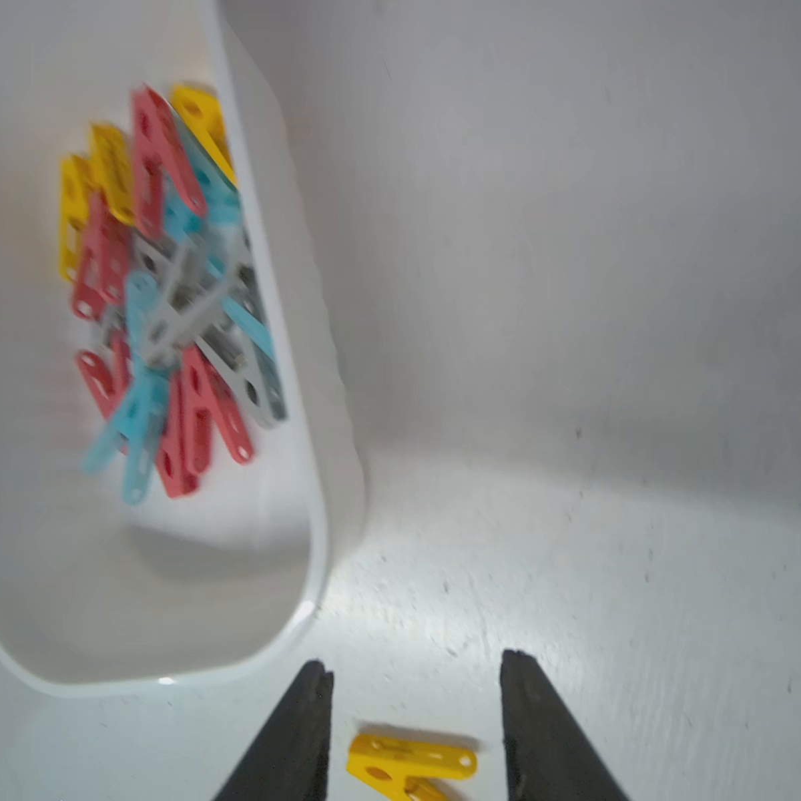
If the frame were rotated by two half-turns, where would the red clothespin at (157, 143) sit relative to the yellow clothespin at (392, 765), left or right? Left.
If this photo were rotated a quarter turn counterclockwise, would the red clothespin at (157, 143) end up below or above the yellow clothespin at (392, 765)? Below.
